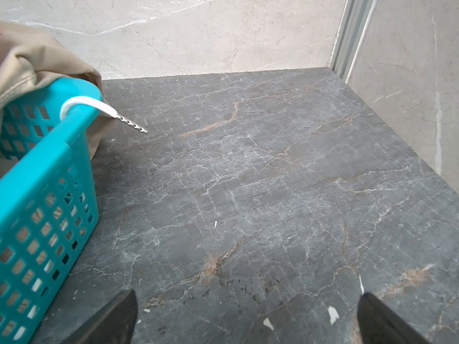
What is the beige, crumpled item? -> It is a piece of fabric, possibly a garment.
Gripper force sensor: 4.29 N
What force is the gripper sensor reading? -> The gripper force sensor reads 4.29 N.
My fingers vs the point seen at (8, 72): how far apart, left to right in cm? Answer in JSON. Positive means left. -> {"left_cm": 14.3}
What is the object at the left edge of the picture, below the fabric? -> It is a turquoise plastic basket with rows of holes in its sides.
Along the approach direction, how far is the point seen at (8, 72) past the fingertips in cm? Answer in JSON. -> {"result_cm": 8.8}
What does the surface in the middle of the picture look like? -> Dark grey, marble-patterned floor
